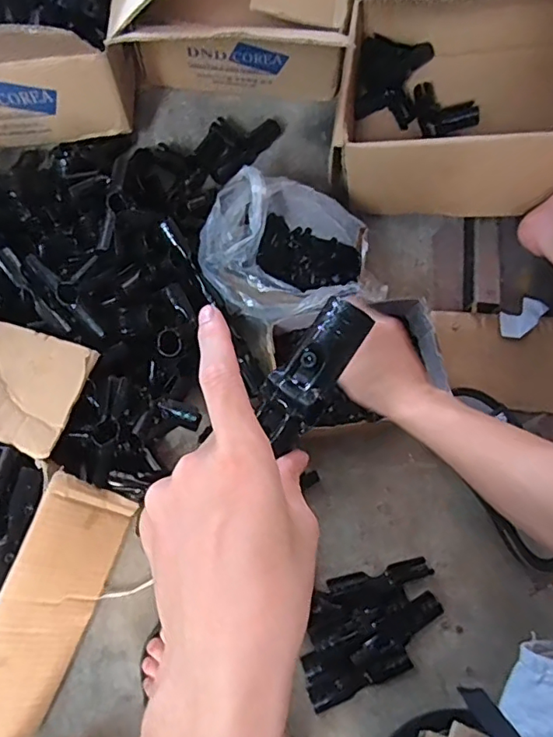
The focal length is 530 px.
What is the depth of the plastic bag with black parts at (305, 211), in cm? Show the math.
Edges: (202, 229), (359, 292)
Physical size ≈ 23.1 cm
Size in pixels = sqrt((359 - 202)^2 + (292 - 229)^2) = 169 px
Depth = focal length * physical size / size in pixels = 530 * 23.1 / 169 = 72.4 cm
